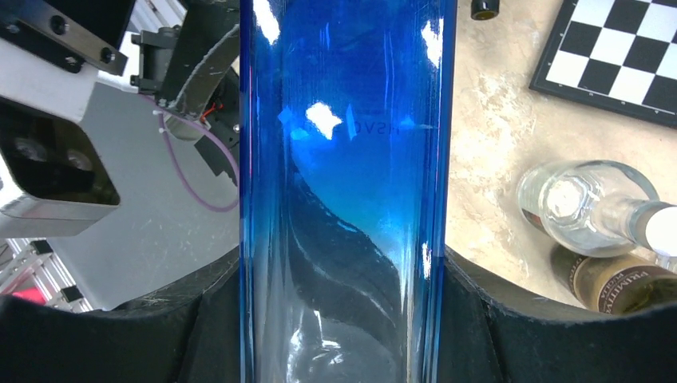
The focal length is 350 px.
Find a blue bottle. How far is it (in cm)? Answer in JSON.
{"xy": [346, 60], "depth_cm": 9.8}
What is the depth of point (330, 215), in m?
0.104
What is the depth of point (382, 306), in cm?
10.7
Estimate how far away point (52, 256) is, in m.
0.667
